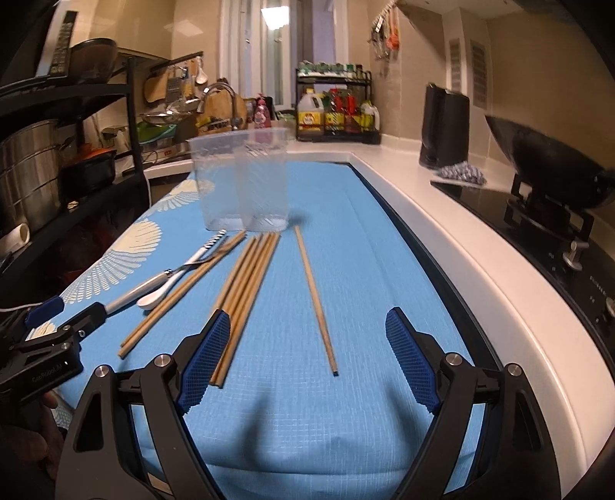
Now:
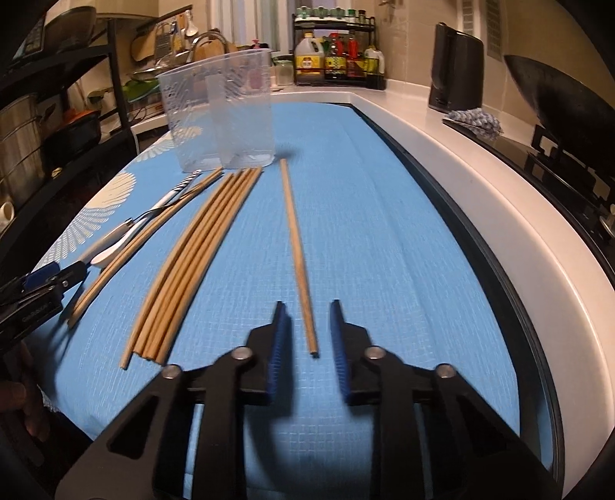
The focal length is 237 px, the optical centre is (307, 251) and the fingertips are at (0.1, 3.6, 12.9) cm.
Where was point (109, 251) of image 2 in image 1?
[154, 296]
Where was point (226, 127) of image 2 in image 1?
[247, 192]
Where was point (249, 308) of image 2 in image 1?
[286, 345]
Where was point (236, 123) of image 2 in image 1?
[256, 190]
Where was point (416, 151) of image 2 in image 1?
[407, 218]
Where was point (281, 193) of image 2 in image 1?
[299, 257]
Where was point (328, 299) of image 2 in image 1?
[342, 337]
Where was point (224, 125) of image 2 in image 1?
[245, 190]
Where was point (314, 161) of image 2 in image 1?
[323, 228]
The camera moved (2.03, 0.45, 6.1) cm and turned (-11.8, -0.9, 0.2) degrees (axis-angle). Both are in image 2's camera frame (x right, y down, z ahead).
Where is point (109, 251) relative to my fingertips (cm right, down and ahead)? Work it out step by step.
Match in image 1: (154, 296)
Lens distortion: too large to triangulate
Depth by eye ≈ 16.3 cm
Right of the camera ≈ -18.4 cm
Down from the camera ≈ 0.0 cm
From the fingertips = (right, down, depth) − fingertips = (-18.4, 0.0, 16.3) − (0.1, 3.6, 12.9) = (-18.5, -3.6, 3.4) cm
Is that point where the fingertips would close? no
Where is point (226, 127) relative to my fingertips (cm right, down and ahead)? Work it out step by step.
Match in image 1: (247, 192)
Lens distortion: too large to triangulate
Depth by eye ≈ 25.5 cm
Right of the camera ≈ -10.2 cm
Down from the camera ≈ -15.6 cm
From the fingertips = (right, down, depth) − fingertips = (-10.2, -15.6, 25.5) − (0.1, 3.6, 12.9) = (-10.3, -19.2, 12.6) cm
Is that point where the fingertips would close? no
